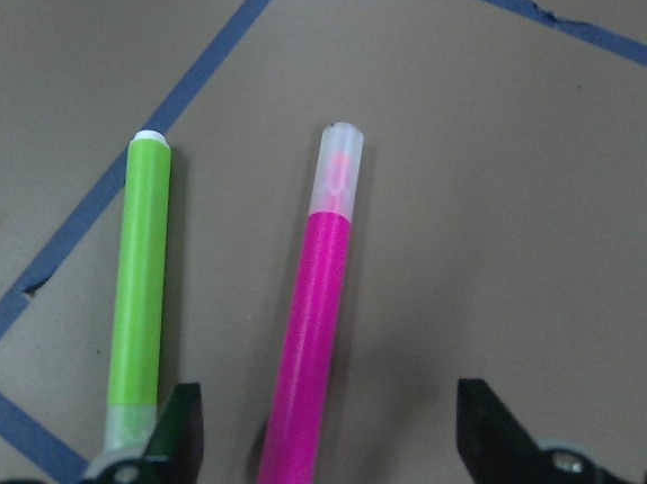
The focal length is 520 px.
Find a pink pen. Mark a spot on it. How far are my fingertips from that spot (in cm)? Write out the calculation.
Where the fingertips would meet: pixel (327, 402), depth ≈ 16.0 cm
Pink pen: pixel (310, 348), depth ≈ 16.7 cm
Ahead = object depth − fingertip depth = 16.7 − 16.0 = 0.7 cm
Right of the fingertips ≈ -0.5 cm
Down from the fingertips ≈ -1.5 cm
Straight-line distance = √(ahead² + right² + down²) = √(0.7² + (-0.5)² + (-1.5)²) = 1.7 cm
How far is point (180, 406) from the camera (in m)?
0.135
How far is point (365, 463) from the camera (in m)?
0.165
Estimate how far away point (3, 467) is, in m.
0.172
